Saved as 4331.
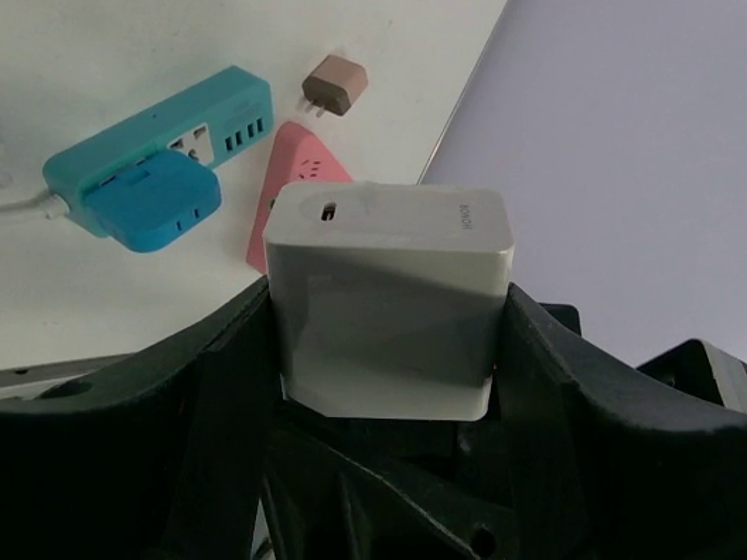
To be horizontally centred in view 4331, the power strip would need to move right.
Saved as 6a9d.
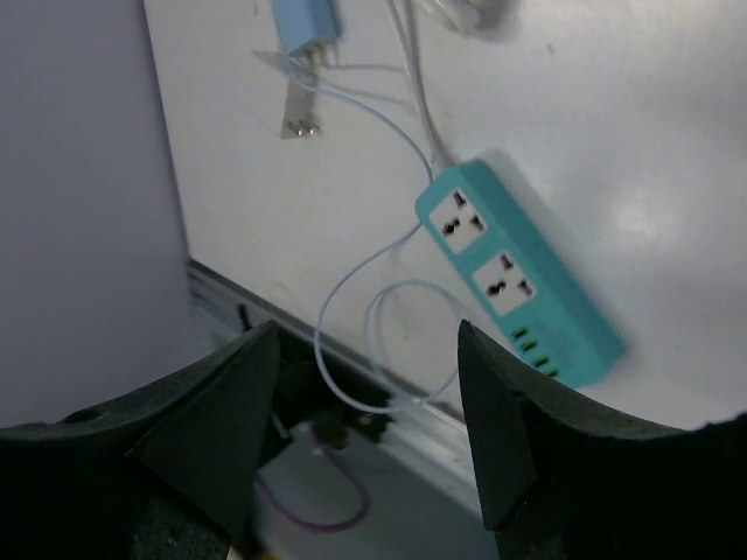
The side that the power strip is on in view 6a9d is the right.
